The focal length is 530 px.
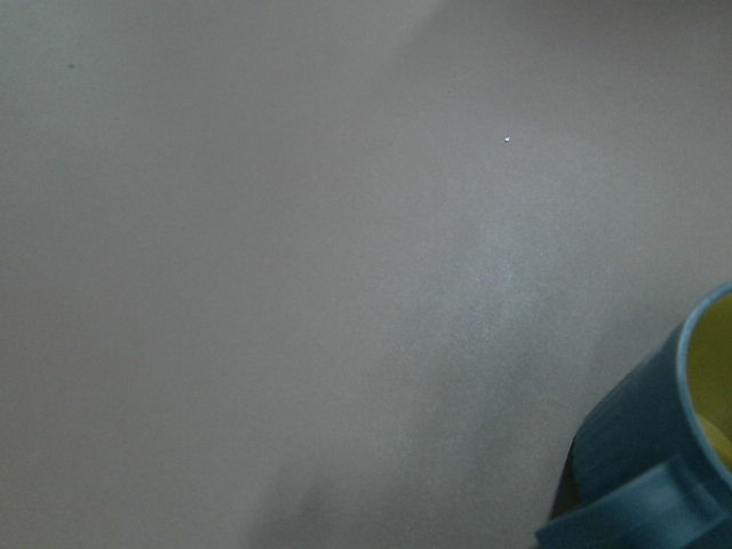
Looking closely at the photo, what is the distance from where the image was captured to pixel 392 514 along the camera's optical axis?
0.212 meters

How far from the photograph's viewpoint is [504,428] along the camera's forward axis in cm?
23.2

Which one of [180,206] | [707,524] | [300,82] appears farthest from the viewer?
[300,82]

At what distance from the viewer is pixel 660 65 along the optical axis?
37.5cm

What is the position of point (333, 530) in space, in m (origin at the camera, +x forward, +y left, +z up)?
(0.208, 0.013, -0.101)

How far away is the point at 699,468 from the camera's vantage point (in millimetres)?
136

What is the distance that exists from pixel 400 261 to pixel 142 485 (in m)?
0.157

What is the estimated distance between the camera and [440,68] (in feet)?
1.206

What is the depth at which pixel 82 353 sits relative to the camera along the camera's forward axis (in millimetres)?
246

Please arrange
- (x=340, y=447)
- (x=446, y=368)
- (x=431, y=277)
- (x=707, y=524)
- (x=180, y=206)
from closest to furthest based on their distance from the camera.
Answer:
(x=707, y=524), (x=340, y=447), (x=446, y=368), (x=431, y=277), (x=180, y=206)

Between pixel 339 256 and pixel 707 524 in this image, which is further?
pixel 339 256

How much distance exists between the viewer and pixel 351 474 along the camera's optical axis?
0.721 feet

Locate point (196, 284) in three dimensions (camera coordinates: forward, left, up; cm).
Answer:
(26.8, 8.7, -0.6)

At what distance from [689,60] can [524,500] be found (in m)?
0.340

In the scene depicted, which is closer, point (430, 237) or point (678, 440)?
point (678, 440)

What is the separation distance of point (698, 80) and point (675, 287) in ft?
0.602

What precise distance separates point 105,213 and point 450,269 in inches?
7.49

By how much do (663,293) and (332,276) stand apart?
171mm

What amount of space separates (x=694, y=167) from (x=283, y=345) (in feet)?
0.881

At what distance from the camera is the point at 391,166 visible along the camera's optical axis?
0.316m

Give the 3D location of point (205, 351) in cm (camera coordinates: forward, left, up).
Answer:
(24.8, 7.6, -3.7)

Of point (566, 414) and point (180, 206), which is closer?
point (566, 414)

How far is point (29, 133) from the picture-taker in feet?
1.061
